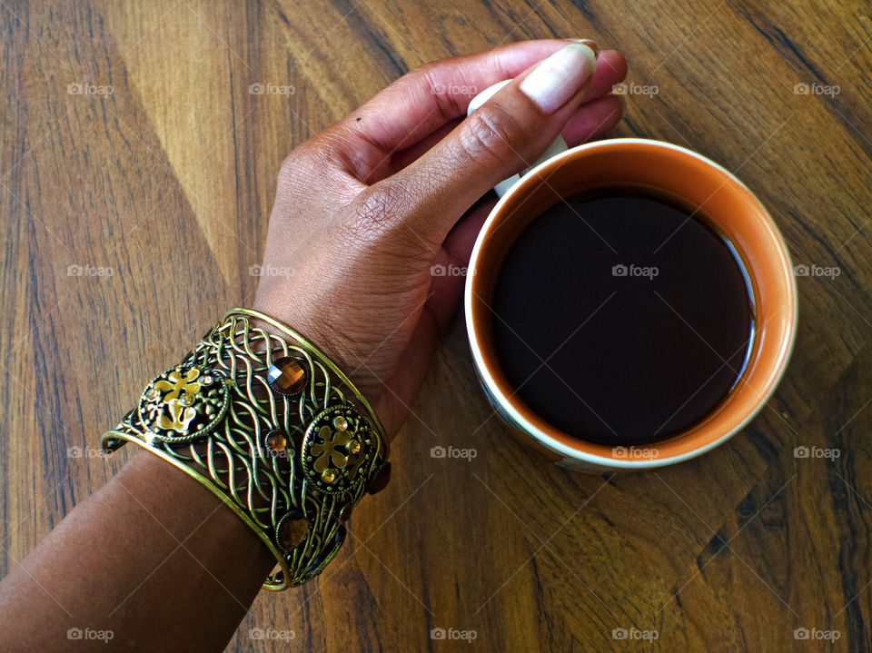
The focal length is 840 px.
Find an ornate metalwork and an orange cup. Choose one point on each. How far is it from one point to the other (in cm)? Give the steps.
Ornate metalwork: at (265, 437), depth ≈ 23.5 cm
Orange cup: at (688, 190), depth ≈ 23.7 cm
Difference in the image plane ≈ 13.7 cm
Depth difference = 23.7 - 23.5 = 0.2 cm
Total distance = sqrt(difference in the image plane^2 + depth difference^2) = sqrt(13.7^2 + 0.2^2) = 13.7 cm
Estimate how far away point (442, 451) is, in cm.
28.8
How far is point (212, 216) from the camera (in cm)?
30.0
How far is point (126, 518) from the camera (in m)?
0.24
